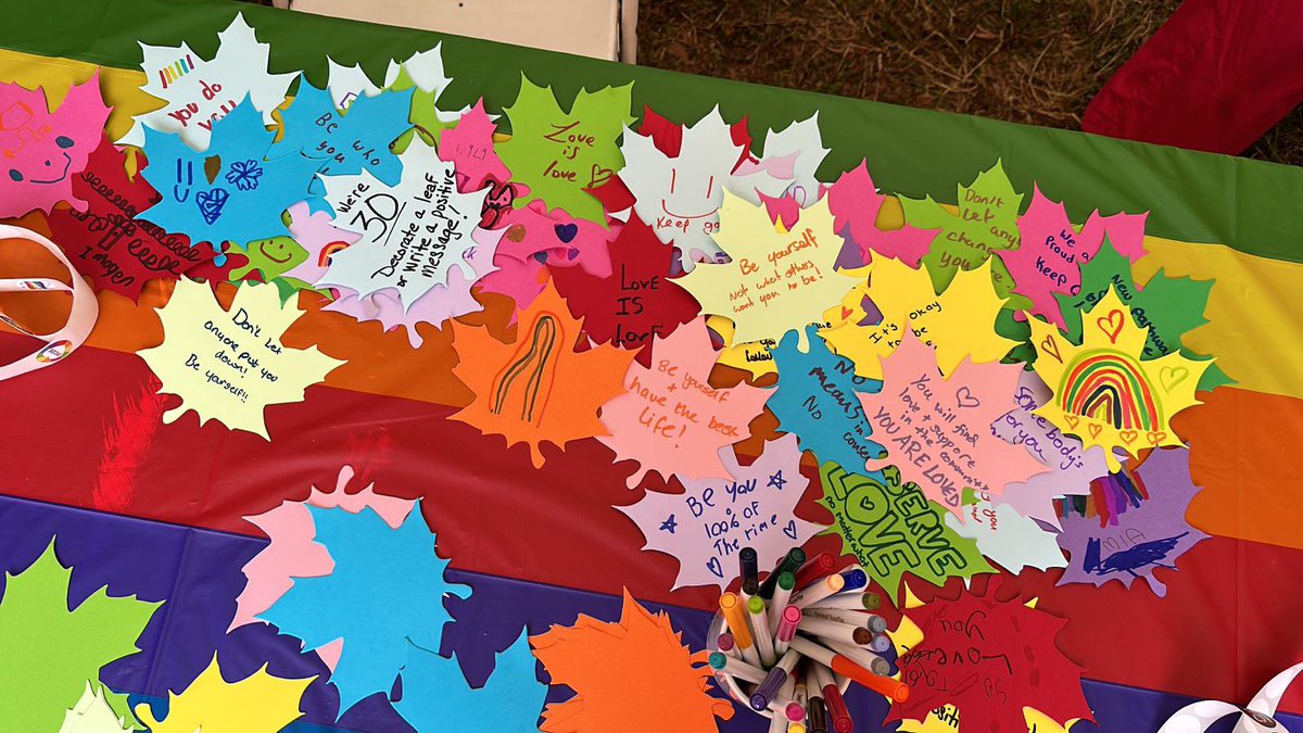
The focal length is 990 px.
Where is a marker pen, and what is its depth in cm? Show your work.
Location: (851, 669)
Edges: (793, 641), (908, 698)
Size in pixels = sqrt((908 - 793)^2 + (698 - 641)^2) = 128 px
Actual size: about 8.2 cm
Distance from the camera = focal length * actual size / size in pixels = 990 * 8.2 / 128 = 63.4 cm
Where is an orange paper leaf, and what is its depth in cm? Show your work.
Location: (536, 378)
Edges: (454, 374), (623, 382)
Size in pixels = sqrt((623 - 454)^2 + (382 - 374)^2) = 169 px
Actual size: about 13.8 cm
Distance from the camera = focal length * actual size / size in pixels = 990 * 13.8 / 169 = 80.8 cm
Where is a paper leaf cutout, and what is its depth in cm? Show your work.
Location: (367, 597)
Edges: (339, 715), (412, 512)
Size in pixels = sqrt((412 - 339)^2 + (715 - 512)^2) = 216 px
Actual size: about 16.7 cm
Distance from the camera = focal length * actual size / size in pixels = 990 * 16.7 / 216 = 76.5 cm
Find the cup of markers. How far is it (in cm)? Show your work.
Location: (800, 642)
Edges: (728, 592), (905, 699)
Size in pixels = sqrt((905 - 728)^2 + (699 - 592)^2) = 207 px
Actual size: about 13.6 cm
Distance from the camera = focal length * actual size / size in pixels = 990 * 13.6 / 207 = 65.0 cm
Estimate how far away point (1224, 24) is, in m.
1.00
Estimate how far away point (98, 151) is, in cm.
83.8
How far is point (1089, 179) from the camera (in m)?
0.87
